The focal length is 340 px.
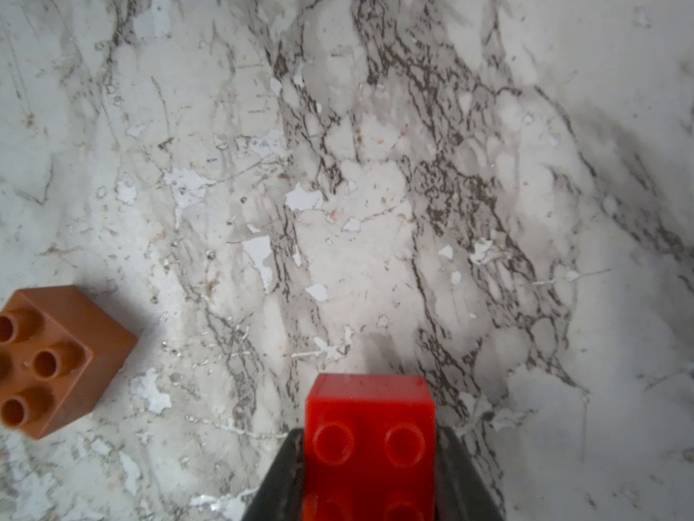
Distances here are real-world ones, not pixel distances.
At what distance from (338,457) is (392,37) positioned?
0.403ft

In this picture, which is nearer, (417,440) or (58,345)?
(417,440)

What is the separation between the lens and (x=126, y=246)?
126 mm

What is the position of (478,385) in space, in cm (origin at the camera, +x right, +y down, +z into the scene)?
(4.6, 4.0, 11.7)

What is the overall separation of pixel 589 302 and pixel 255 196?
0.399 feet

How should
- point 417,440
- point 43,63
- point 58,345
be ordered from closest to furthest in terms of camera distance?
point 417,440 → point 58,345 → point 43,63

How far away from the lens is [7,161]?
12.9cm

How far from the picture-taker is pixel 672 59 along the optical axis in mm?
112

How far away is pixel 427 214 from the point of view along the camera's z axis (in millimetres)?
118

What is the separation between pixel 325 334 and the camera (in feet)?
0.397

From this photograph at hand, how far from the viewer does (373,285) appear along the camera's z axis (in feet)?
0.393

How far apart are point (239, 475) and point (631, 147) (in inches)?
6.84

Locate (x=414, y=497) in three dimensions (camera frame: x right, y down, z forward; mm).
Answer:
(15, 47, 73)

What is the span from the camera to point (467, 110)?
0.117 meters

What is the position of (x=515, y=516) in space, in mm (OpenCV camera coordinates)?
(58, 83, 116)

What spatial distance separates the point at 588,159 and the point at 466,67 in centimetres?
5.2

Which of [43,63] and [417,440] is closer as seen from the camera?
[417,440]

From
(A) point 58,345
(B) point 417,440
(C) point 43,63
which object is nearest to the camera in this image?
(B) point 417,440

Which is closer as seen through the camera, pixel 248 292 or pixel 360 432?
pixel 360 432

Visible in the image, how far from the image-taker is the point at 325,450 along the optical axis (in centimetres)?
7.5

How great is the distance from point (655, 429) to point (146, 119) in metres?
0.205

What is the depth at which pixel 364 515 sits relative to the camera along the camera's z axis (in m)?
0.074

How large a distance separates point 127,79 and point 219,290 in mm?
78
